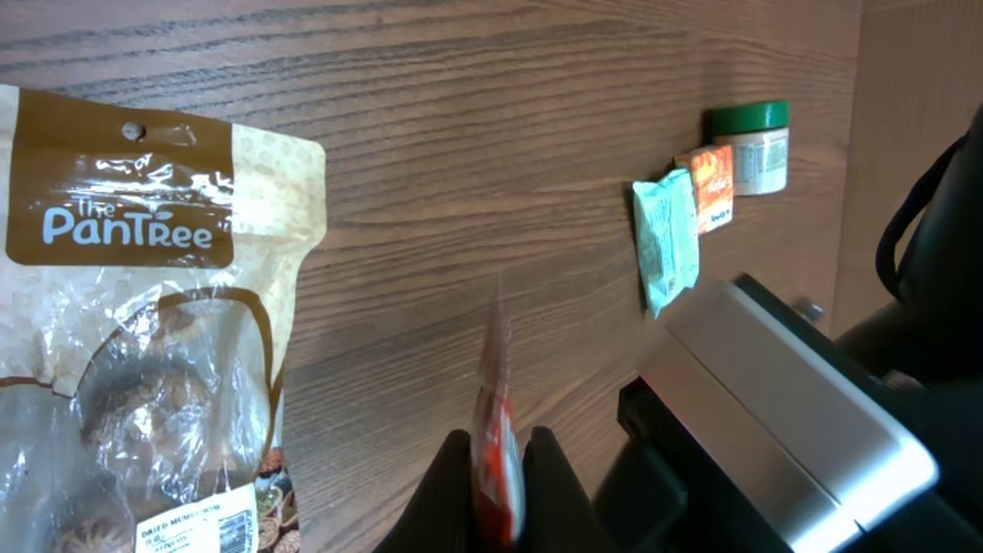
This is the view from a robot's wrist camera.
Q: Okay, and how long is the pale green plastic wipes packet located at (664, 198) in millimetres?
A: Probably 113 millimeters.
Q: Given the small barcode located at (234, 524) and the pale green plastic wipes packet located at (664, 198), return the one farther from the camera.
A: The pale green plastic wipes packet is further.
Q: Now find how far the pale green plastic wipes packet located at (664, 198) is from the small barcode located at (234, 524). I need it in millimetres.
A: It comes to 375 millimeters.
